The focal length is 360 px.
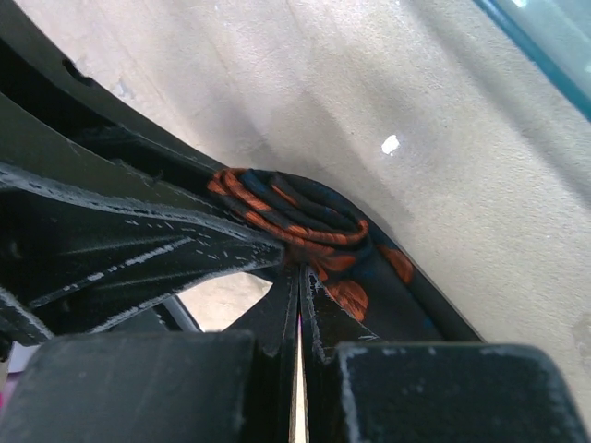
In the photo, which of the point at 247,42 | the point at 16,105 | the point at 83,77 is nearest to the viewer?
the point at 16,105

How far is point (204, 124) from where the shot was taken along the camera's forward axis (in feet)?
0.64

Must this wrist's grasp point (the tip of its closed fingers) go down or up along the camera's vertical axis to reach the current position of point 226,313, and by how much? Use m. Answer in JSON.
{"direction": "down", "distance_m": 0.036}

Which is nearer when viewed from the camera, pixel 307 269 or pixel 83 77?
pixel 83 77

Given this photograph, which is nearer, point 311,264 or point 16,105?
point 16,105

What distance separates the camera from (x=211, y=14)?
17.5 cm

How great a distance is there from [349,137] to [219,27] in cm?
8.6

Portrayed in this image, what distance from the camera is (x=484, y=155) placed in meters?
0.13

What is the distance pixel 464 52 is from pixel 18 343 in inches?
6.58

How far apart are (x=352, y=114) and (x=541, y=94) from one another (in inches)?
2.66

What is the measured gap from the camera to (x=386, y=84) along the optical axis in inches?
5.62

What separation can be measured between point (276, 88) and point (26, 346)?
0.446ft

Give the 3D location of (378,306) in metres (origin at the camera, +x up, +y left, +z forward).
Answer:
(-0.033, -0.031, 0.150)

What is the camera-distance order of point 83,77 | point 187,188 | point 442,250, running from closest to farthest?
1. point 83,77
2. point 187,188
3. point 442,250

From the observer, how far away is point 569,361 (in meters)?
0.14

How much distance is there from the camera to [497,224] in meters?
0.14

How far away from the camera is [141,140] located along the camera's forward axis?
10.6 cm

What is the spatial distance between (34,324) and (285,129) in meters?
0.12

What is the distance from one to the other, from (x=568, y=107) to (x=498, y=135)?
21mm

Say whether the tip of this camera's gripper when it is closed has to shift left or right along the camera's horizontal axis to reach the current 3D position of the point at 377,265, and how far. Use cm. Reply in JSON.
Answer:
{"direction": "right", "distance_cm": 3.2}

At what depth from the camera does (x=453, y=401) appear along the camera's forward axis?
3.0cm

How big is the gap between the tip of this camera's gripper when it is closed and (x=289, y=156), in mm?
58

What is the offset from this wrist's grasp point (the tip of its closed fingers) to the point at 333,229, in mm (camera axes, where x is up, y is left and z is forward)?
(17, -13, -17)

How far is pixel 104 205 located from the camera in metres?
0.08

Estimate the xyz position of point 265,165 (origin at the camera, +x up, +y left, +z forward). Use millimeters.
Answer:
(31, 19, 183)

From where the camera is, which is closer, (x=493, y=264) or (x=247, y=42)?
(x=493, y=264)

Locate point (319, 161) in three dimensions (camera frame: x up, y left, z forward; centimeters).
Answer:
(3.0, -0.8, 16.7)
